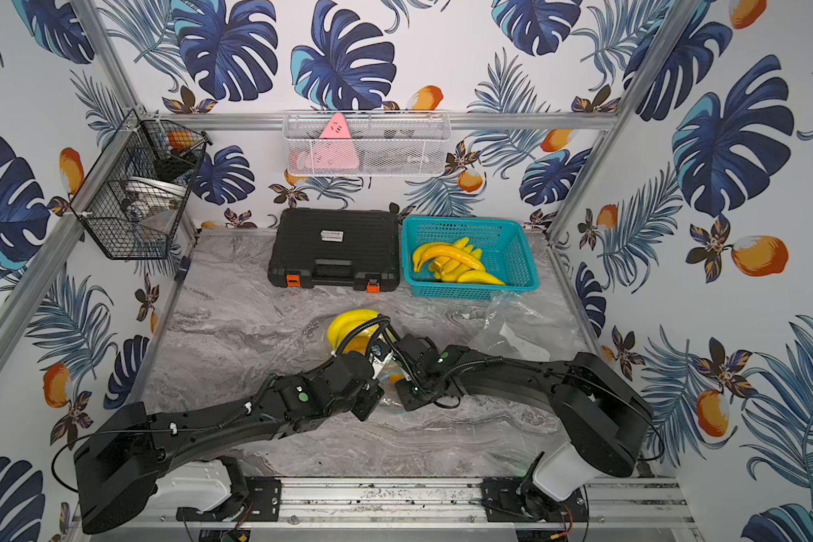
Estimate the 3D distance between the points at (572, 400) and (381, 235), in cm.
74.8
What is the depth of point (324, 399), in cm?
60.5
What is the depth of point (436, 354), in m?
0.721
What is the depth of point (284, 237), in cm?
112.7
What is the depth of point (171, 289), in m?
1.154
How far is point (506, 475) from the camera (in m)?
0.795
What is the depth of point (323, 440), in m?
0.840
